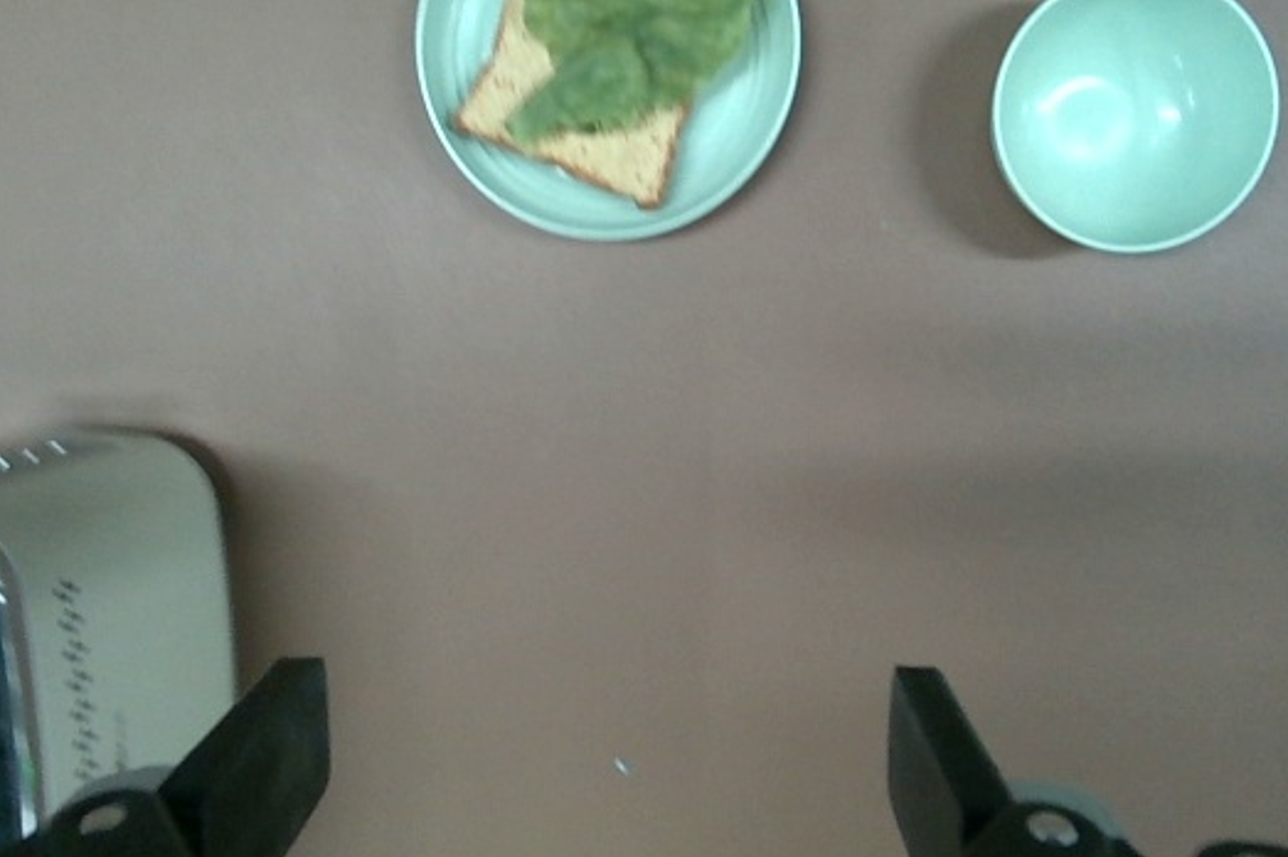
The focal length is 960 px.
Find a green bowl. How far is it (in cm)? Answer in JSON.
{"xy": [1136, 102], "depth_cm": 49.4}
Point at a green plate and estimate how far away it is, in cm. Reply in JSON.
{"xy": [742, 112], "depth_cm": 50.6}
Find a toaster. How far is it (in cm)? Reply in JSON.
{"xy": [52, 594], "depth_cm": 39.6}
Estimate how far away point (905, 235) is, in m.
0.516
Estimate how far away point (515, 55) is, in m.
0.496
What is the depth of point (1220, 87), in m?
0.469
